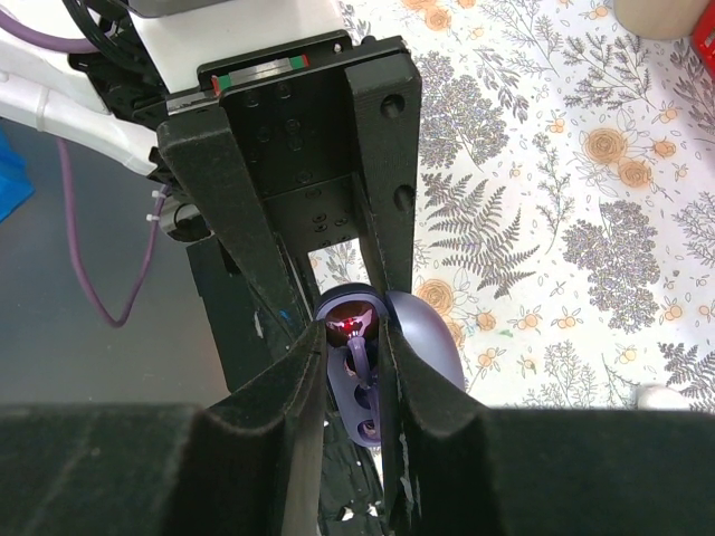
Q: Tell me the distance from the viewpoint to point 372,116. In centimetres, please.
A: Around 13.2 cm.
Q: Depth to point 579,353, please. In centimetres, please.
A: Around 42.4 cm.
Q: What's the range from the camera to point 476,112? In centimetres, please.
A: About 48.4 cm from the camera.
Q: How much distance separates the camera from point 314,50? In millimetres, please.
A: That's 134 mm.
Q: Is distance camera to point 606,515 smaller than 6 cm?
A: yes
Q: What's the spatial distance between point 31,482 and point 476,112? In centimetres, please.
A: They're about 51.6 cm apart.
